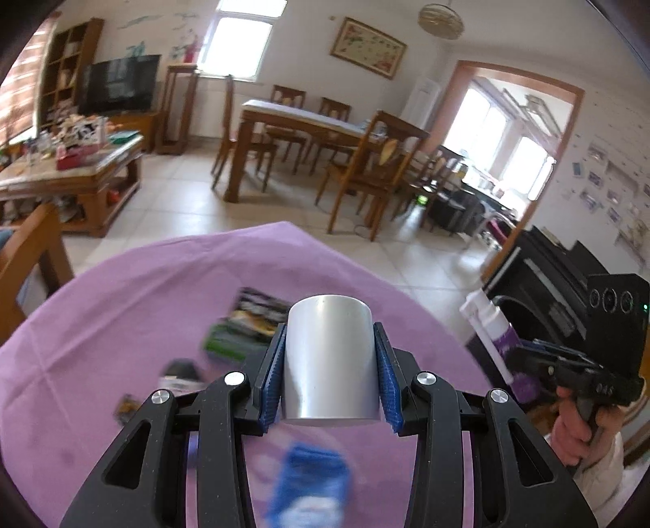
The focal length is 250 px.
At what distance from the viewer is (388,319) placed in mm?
315

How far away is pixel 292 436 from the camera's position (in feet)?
0.566

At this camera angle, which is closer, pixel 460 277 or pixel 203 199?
pixel 203 199

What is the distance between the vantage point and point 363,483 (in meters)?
0.153

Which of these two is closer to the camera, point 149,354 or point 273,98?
point 149,354

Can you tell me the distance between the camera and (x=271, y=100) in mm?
2398

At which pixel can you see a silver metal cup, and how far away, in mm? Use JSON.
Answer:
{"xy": [330, 349], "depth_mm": 88}

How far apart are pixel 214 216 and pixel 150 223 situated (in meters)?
0.465

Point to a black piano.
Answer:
[544, 284]

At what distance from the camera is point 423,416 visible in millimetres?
62

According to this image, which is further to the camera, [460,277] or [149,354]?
[460,277]

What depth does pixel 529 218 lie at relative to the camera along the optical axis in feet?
5.641

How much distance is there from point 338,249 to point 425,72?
312.5 cm

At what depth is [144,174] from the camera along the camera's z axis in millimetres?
1758

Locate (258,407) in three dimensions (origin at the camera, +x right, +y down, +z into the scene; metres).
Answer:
(-0.021, 0.041, 0.067)

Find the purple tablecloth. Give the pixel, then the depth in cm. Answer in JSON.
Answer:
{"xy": [122, 293], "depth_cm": 20.5}

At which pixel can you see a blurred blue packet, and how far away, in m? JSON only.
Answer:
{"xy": [313, 483], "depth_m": 0.139}

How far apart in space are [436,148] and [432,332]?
282.9cm

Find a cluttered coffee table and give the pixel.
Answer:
[69, 175]

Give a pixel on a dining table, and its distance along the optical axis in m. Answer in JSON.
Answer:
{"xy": [321, 126], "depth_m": 1.583}

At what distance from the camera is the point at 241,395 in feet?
0.233

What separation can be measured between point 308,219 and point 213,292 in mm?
1766

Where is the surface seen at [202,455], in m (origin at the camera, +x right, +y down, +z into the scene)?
(-0.030, 0.045, 0.044)
